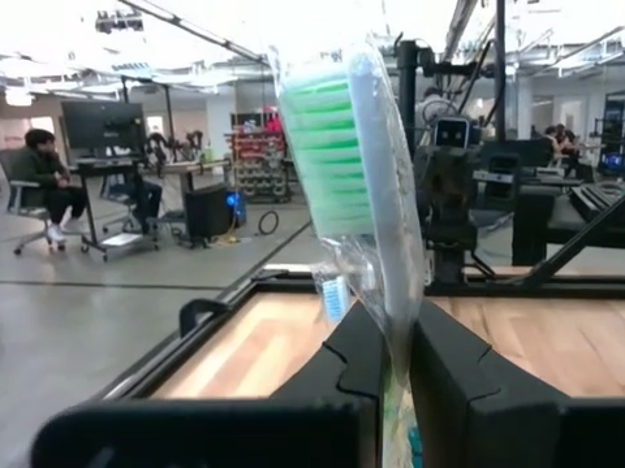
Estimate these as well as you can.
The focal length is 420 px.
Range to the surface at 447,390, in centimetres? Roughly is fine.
It's 7 centimetres away.
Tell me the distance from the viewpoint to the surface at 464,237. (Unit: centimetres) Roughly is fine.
About 68 centimetres.
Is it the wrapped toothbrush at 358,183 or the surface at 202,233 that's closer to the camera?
The wrapped toothbrush at 358,183 is nearer.
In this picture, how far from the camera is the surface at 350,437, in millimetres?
I'd estimate 36 millimetres.
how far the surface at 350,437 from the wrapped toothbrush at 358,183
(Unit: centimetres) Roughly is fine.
Somewhere around 5 centimetres.
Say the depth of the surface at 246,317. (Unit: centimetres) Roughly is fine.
About 69 centimetres.
